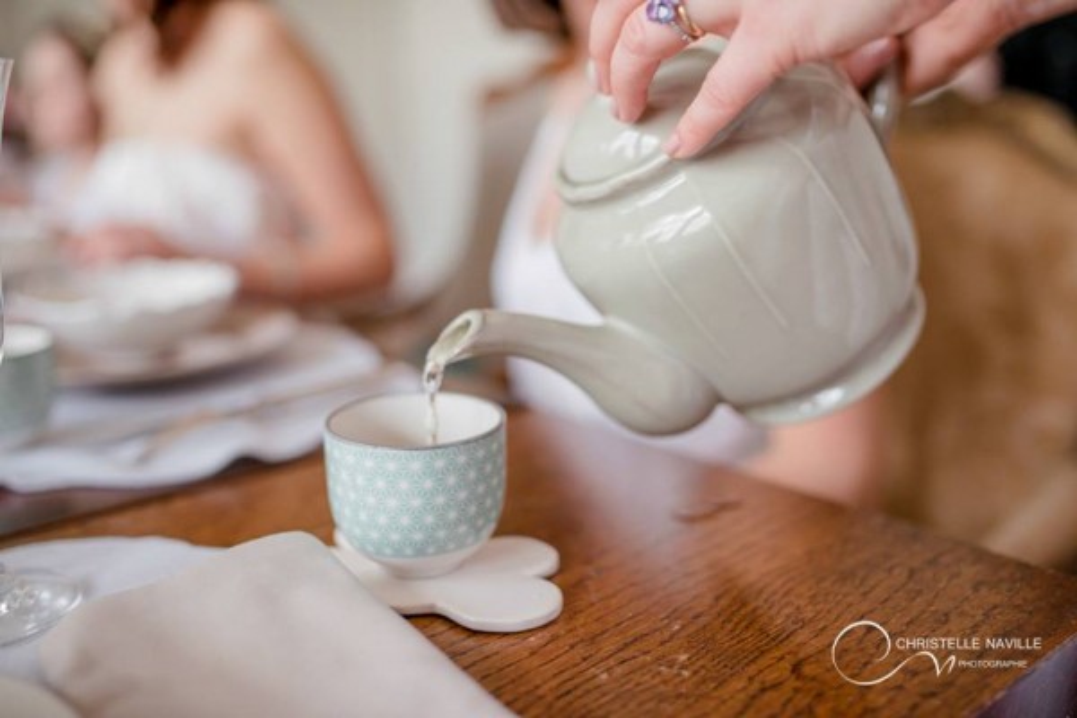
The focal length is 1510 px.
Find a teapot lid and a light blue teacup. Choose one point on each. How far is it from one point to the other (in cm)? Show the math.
Teapot lid: at (636, 142), depth: about 61.8 cm
Light blue teacup: at (415, 480), depth: about 61.1 cm
Gap across the image: about 16.4 cm
Depth gap = 61.8 - 61.1 = 0.7 cm
Total distance = sqrt(gap across the image^2 + depth gap^2) = sqrt(16.4^2 + 0.7^2) = 16.4 cm
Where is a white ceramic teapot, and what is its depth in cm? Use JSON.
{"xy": [726, 259], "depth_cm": 61.2}
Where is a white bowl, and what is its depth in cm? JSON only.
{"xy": [130, 304], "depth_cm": 94.8}
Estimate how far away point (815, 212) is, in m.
0.611
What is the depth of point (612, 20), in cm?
62.4
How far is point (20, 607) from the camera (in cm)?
61.3
